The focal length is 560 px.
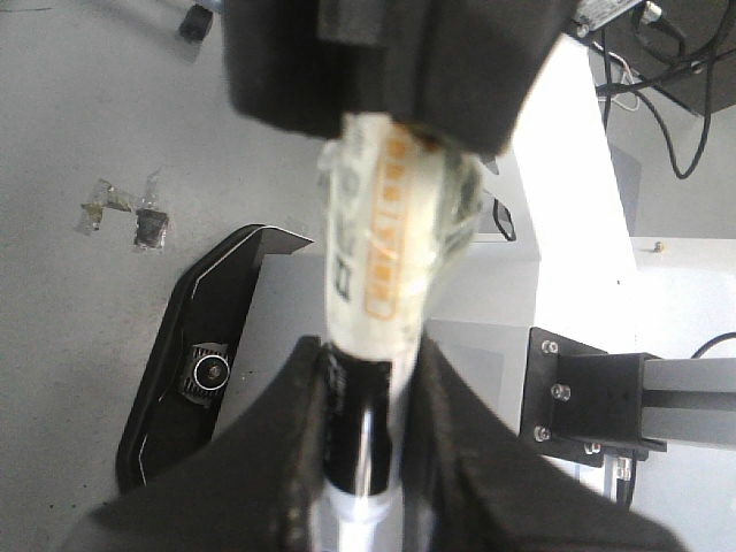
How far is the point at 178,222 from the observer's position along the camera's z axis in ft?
3.233

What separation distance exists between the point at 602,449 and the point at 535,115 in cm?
24.3

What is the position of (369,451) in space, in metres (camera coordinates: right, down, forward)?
(0.000, 0.038, 0.107)

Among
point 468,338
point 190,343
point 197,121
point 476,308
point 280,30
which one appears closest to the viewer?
point 280,30

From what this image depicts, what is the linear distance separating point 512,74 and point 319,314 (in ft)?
2.128

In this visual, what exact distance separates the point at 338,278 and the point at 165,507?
4.9 centimetres

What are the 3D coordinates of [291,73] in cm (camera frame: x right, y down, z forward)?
(-1.1, -2.5, 7.9)

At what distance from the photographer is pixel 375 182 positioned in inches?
3.34

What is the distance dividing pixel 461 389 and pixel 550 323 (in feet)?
1.337

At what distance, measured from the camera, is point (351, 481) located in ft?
0.357

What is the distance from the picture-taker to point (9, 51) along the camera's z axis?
0.910 metres

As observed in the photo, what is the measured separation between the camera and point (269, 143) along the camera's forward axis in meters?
1.089

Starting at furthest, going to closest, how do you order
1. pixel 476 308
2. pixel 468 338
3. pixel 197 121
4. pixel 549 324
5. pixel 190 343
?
pixel 197 121 > pixel 190 343 > pixel 476 308 > pixel 549 324 > pixel 468 338

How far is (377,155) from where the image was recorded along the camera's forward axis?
3.27 inches

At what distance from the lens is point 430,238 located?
0.300ft

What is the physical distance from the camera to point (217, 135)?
104.5 centimetres

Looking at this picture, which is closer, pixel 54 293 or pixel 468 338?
pixel 468 338

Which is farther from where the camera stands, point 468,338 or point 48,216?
point 48,216

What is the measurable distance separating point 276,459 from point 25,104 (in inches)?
40.49

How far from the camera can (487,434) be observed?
3.29 inches

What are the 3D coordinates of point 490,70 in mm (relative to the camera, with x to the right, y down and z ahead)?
(15, -22, 69)

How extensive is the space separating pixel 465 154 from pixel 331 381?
49 mm

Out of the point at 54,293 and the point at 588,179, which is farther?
the point at 54,293
